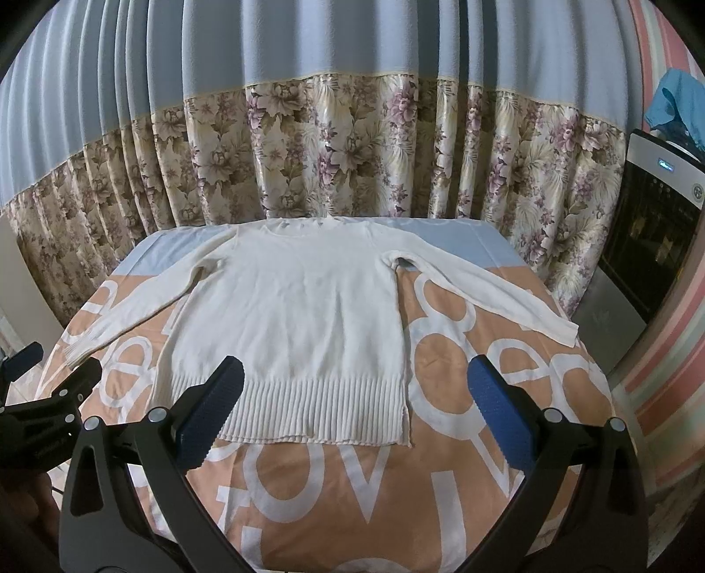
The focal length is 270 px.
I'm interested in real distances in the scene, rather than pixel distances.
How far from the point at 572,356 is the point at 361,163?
78.1 cm

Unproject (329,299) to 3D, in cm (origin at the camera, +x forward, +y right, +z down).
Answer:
(43.9, -3.7, 2.8)

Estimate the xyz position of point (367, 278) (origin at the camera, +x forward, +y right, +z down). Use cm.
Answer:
(48.3, 2.6, -0.7)

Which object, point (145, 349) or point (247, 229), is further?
point (247, 229)

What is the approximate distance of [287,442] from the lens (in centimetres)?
25.4

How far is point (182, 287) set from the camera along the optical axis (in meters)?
0.465

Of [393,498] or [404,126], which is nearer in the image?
[393,498]

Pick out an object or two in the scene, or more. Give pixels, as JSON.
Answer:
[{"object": "dark appliance", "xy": [652, 238]}]

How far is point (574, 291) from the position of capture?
75.6 cm

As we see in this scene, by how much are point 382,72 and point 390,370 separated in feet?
2.523

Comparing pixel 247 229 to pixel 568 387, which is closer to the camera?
pixel 568 387

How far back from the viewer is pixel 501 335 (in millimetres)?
370

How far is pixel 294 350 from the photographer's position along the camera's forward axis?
35.6 centimetres

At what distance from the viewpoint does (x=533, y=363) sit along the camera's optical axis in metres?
0.322

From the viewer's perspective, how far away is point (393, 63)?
566mm

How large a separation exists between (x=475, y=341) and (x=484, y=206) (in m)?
0.615

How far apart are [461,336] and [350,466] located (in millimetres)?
238

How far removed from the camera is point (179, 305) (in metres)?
0.435
